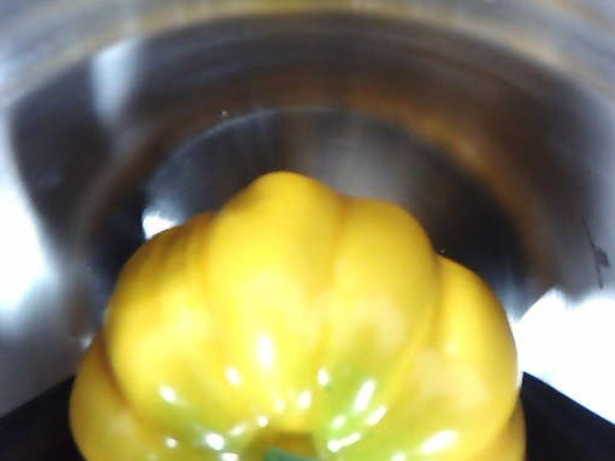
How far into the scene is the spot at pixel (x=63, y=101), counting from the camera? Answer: 9.5 cm
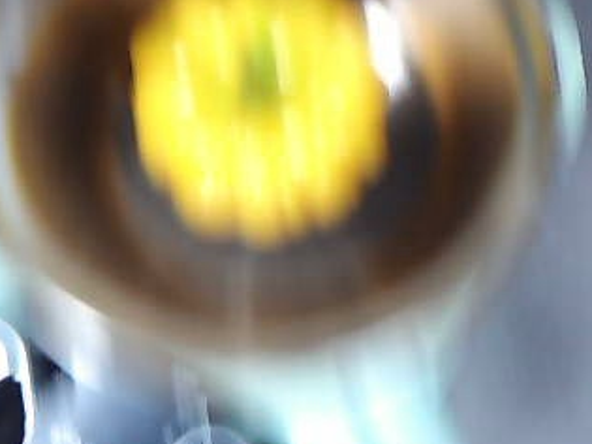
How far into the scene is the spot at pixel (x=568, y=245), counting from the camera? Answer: 35.4 cm
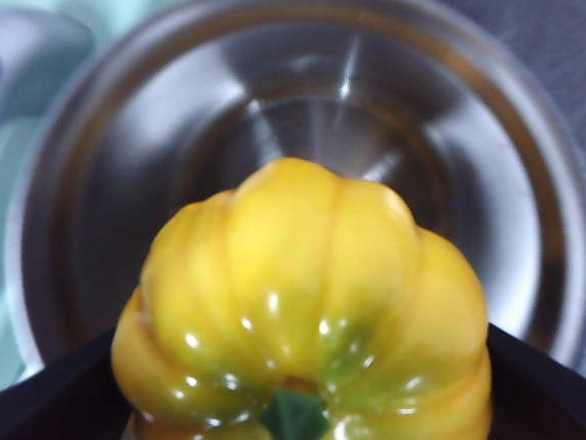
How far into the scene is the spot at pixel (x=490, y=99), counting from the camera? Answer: 17.4 cm
